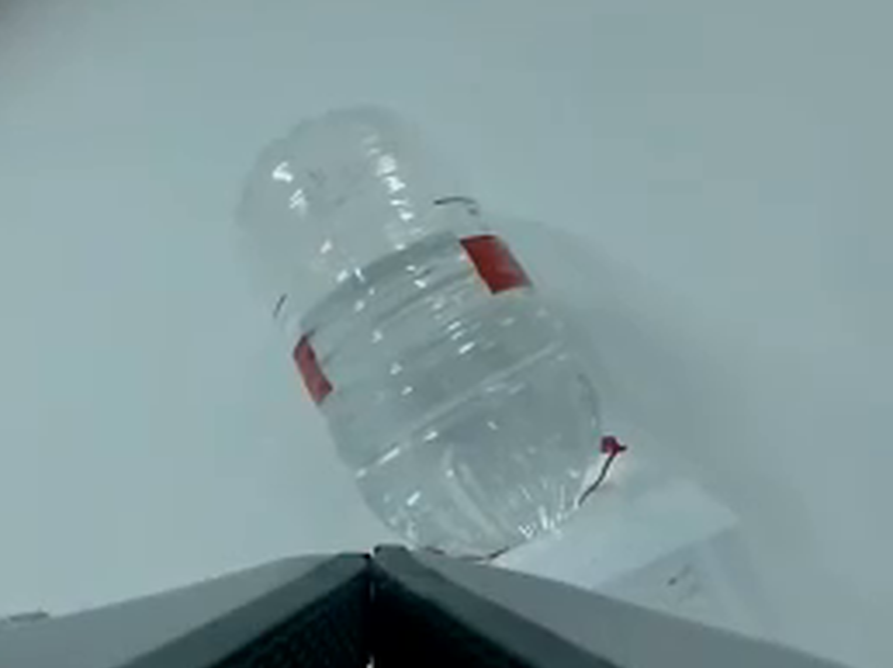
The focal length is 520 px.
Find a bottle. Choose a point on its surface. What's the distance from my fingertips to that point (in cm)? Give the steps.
Where the fingertips would meet: pixel (340, 535), depth ≈ 10.7 cm
Bottle: pixel (451, 392), depth ≈ 41.9 cm
Ahead = object depth - fingertip depth = 41.9 - 10.7 = 31.2 cm
Right of the fingertips ≈ 7.1 cm
Down from the fingertips ≈ 3.1 cm
Distance = sqrt(ahead^2 + right^2 + down^2) = sqrt(31.2^2 + 7.1^2 + 3.1^2) = 32.1 cm
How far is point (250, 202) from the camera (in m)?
0.533
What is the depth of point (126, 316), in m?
0.903
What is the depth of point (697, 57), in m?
0.680
